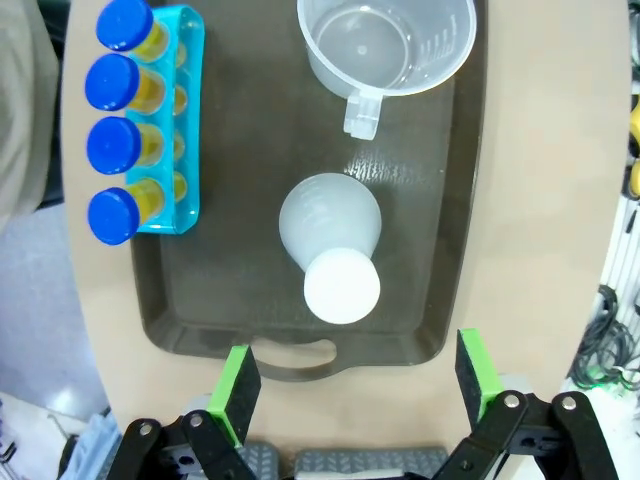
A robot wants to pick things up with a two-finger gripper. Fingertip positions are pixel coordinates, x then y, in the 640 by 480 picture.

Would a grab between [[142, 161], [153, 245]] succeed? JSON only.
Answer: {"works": false, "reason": "blocked"}

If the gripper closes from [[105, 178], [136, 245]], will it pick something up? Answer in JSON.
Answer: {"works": true}

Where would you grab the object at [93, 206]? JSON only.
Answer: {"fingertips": [[90, 193], [177, 211]]}

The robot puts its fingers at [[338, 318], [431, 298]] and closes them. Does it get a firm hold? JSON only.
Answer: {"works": false, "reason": "slips"}

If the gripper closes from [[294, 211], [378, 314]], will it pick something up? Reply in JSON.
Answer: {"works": true}

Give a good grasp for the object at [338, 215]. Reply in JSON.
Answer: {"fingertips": [[280, 256], [383, 235]]}

